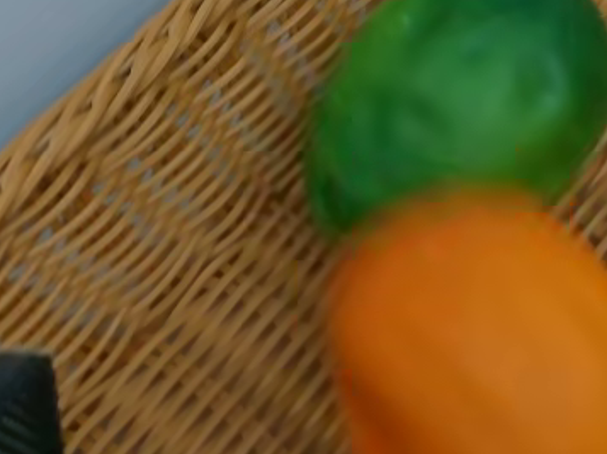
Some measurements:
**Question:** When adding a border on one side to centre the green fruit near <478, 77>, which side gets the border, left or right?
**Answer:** right

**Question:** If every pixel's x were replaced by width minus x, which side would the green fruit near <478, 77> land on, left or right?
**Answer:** left

